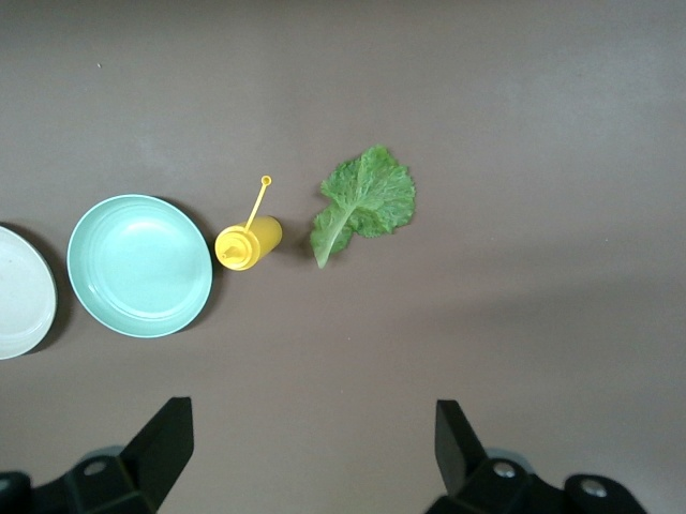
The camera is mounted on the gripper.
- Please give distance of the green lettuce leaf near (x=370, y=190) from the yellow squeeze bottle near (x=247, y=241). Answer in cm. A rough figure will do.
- They're about 19 centimetres apart.
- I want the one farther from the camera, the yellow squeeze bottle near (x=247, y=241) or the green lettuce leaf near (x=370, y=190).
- The green lettuce leaf is further.
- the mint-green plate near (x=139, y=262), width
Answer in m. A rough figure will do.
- Around 0.20 metres, I'd say.
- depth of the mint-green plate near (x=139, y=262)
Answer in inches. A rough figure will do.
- Approximately 23 inches.
